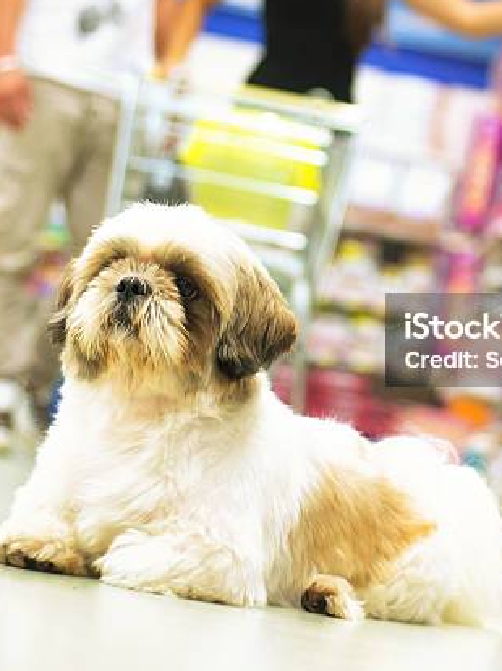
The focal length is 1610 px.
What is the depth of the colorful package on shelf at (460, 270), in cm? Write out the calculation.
Endpoints: (462, 253), (462, 293)
True span ~ 20.6 cm
Span in pixels = 293 - 253 = 40 px
Distance from the camera = focal length * true span / span in pixels = 1610 * 20.6 / 40 = 829.1 cm
